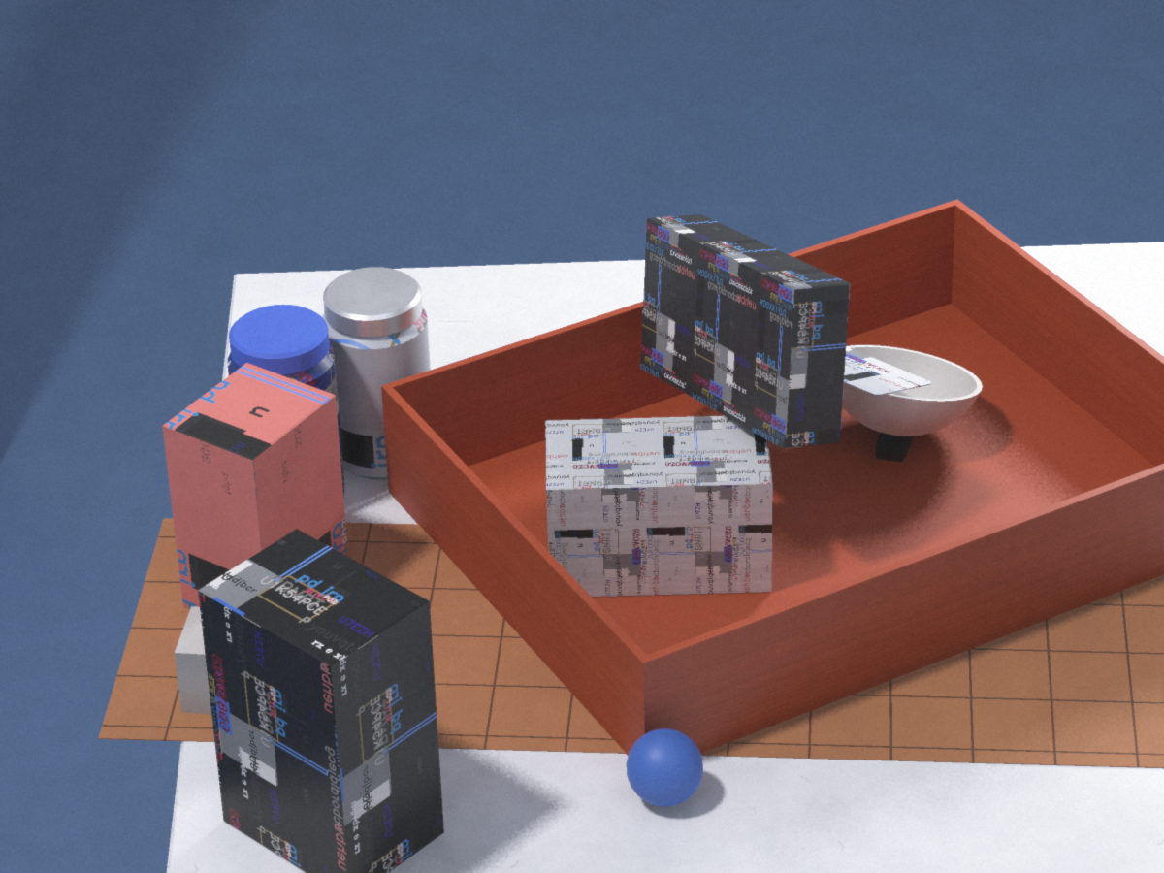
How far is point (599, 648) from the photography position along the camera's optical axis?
1.789 meters

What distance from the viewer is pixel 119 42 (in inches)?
160.48

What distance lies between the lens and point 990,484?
78.34 inches

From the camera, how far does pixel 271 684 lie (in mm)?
1671

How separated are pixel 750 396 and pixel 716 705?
19.2 centimetres

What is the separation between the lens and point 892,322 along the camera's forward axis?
2136 millimetres

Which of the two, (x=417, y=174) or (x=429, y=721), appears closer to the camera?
(x=429, y=721)

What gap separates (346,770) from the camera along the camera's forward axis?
5.471 feet

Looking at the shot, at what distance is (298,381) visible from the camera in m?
1.877

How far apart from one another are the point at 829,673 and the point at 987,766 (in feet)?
0.324

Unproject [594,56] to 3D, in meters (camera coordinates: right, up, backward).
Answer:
(0.014, 0.447, -4.016)

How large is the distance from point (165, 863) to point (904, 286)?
1.022 metres

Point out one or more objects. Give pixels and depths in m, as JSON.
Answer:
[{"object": "bowl", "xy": [914, 403], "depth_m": 1.968}, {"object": "box", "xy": [745, 330], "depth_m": 1.885}]

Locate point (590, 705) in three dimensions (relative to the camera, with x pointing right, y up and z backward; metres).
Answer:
(0.004, -0.144, -1.825)

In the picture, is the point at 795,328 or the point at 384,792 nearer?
the point at 384,792

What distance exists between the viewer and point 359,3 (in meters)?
4.144

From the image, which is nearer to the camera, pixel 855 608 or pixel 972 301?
pixel 855 608

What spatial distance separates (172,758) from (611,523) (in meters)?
1.178
